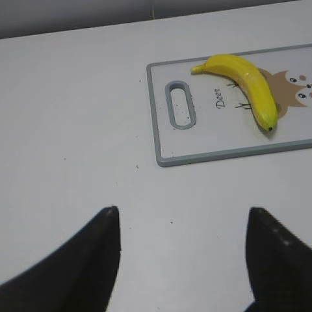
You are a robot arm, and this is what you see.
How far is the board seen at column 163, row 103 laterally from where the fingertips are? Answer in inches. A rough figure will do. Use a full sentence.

The lateral offset of the board seen at column 163, row 103 from the gripper fingertips is 1 inch to the left.

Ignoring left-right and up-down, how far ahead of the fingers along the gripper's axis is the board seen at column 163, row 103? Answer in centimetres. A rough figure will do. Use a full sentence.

Projected onto the approach axis, the distance from the fingertips to the board seen at column 163, row 103 comes to 41 centimetres.

